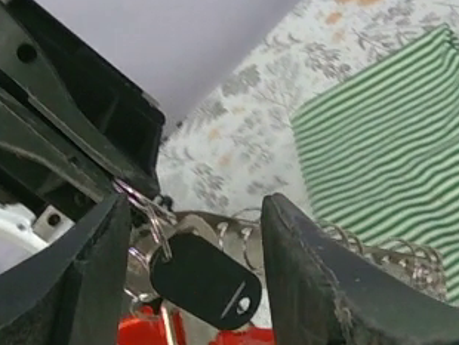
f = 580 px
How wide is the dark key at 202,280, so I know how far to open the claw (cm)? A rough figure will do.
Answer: 2
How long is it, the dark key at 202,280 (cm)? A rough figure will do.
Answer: 3
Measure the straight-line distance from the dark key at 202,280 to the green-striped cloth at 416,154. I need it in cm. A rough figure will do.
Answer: 38
